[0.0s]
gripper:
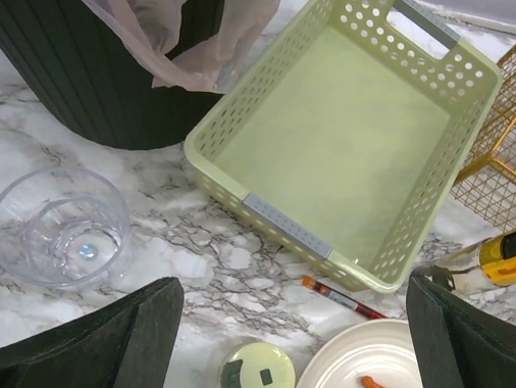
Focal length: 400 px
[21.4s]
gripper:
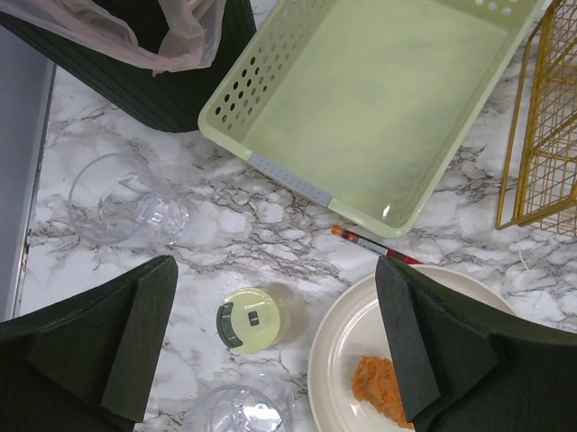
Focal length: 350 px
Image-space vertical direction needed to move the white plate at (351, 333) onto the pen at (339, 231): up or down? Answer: up
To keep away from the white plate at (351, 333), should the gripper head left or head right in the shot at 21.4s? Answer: left
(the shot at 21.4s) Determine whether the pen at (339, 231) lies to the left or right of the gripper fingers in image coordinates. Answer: right
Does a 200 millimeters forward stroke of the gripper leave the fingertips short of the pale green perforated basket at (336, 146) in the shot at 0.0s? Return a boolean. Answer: true
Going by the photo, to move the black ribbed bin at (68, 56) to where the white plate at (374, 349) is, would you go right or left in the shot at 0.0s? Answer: right
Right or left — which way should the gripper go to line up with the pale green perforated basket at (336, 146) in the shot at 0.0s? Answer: right
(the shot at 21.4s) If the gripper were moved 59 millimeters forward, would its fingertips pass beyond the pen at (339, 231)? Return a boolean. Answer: false
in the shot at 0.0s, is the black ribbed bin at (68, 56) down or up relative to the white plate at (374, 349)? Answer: up
